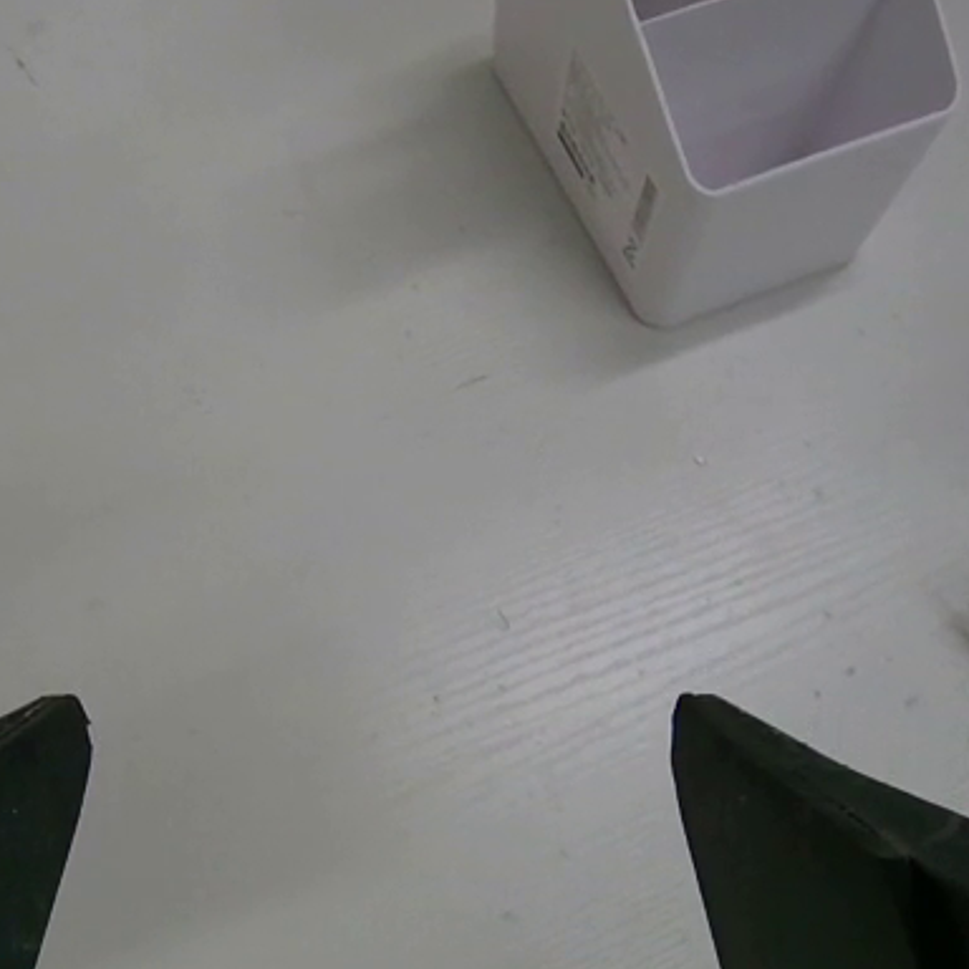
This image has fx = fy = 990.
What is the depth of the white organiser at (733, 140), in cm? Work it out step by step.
Actual span ≈ 12.4 cm
Edge pixels: (548, 157), (919, 157)
Span in the image = 919 − 548 = 371 px
Distance from the camera = focal length × actual span / span in the image = 990 × 12.4 / 371 = 33.1 cm
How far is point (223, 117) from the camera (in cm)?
38.5
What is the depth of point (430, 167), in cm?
37.6
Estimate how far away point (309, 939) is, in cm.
28.8
